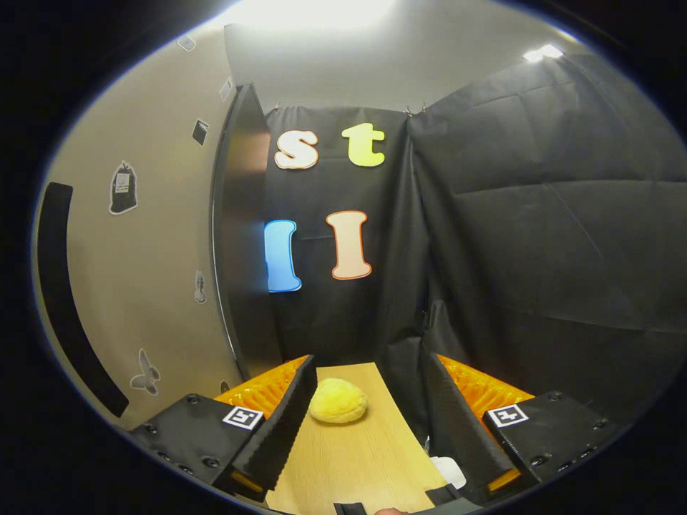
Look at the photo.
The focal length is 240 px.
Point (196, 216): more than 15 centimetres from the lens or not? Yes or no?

Yes

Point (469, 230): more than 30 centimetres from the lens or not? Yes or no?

Yes

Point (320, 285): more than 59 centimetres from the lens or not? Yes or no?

Yes

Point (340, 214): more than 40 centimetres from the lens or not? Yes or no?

Yes

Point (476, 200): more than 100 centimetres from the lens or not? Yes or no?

No

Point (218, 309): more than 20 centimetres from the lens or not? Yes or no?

Yes

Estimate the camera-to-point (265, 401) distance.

8.3 centimetres

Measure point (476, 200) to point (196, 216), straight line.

69.7 centimetres

